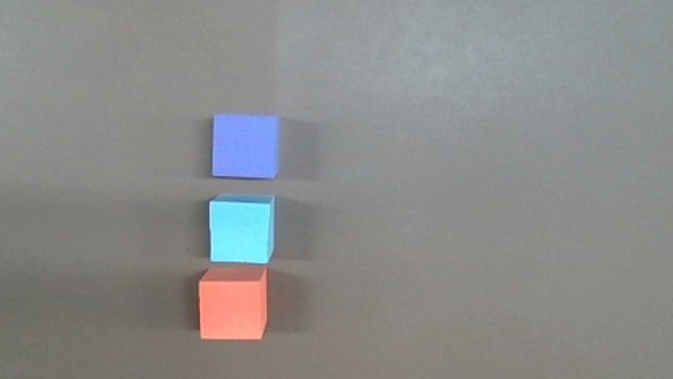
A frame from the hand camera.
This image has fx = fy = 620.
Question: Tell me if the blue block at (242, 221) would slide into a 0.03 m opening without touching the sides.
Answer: No.

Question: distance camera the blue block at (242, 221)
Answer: It's about 24 in away.

